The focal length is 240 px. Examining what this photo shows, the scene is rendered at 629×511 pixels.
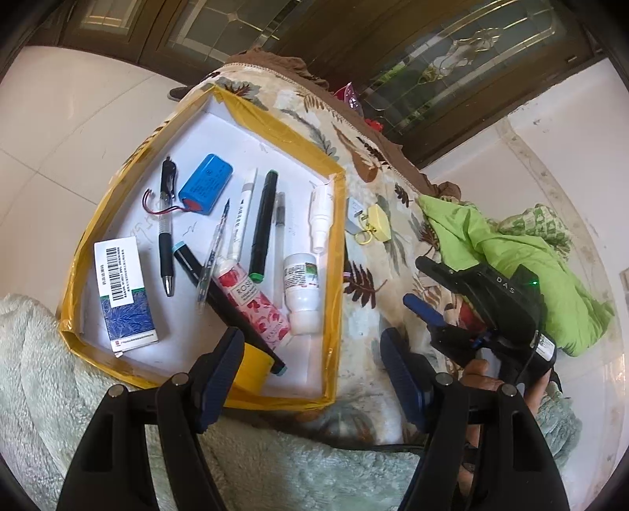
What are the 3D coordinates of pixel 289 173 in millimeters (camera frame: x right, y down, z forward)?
(-32, -124, 314)

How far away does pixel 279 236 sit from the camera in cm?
26.5

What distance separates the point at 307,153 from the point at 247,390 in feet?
0.982

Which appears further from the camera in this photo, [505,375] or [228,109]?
[228,109]

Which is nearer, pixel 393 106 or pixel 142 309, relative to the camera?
pixel 142 309

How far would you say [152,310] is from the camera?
15.5 cm

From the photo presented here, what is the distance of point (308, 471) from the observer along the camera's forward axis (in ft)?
0.425

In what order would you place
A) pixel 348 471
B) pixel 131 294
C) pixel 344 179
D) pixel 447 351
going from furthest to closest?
pixel 344 179
pixel 447 351
pixel 348 471
pixel 131 294

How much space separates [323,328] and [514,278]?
0.753 feet

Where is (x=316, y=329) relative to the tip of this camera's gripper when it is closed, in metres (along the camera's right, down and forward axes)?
(0.004, 0.027, 0.094)

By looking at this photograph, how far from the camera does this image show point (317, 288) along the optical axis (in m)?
0.233

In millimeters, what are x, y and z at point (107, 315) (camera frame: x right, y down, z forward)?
(-127, 31, 107)

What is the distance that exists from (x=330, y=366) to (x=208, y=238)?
163 millimetres

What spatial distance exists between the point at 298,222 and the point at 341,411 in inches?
8.63

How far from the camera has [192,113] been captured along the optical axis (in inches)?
8.49

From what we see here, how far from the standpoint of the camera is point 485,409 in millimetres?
56

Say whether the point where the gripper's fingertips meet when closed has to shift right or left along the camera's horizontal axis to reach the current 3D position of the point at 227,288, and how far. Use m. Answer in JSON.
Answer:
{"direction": "left", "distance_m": 0.070}

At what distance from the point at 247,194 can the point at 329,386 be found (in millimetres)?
208

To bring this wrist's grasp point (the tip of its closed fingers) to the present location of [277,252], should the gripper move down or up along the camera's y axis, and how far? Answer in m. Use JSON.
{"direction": "up", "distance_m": 0.047}

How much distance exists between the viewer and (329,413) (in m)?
0.203

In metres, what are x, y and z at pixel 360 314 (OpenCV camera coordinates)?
(0.063, 0.065, 0.310)

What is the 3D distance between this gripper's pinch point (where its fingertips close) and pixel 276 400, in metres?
0.085

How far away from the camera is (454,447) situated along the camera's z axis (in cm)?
4.1

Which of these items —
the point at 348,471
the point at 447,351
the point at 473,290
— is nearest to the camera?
the point at 348,471

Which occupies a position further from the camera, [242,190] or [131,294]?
[242,190]

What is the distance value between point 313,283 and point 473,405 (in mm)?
182

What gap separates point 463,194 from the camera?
3.410 ft
